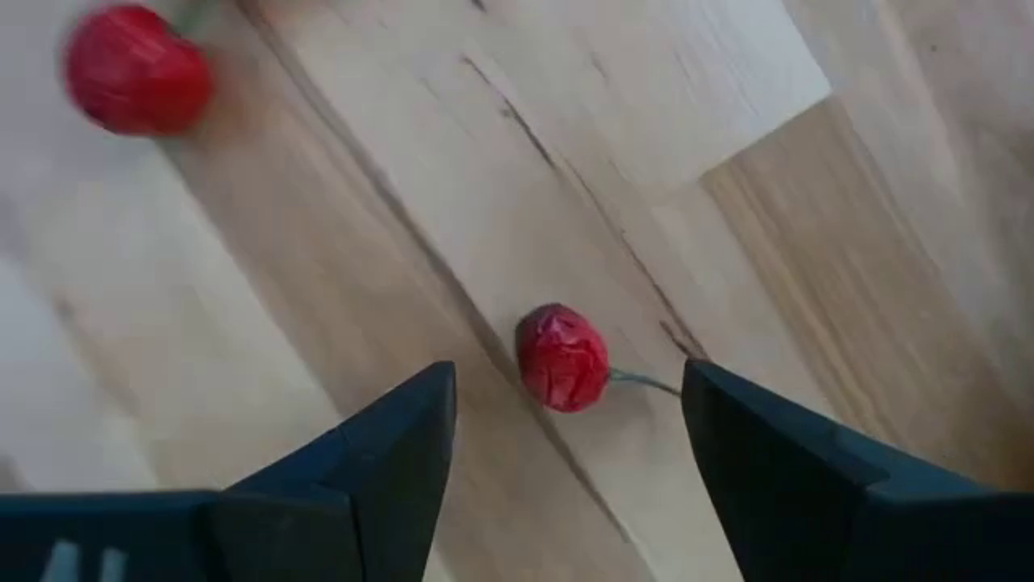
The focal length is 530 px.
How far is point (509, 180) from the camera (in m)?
0.116
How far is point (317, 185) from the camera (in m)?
0.121
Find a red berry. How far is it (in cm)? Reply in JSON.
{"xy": [561, 348], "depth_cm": 10.5}
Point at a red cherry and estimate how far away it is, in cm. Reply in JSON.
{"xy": [138, 75], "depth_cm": 10.2}
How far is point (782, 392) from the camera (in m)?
0.117
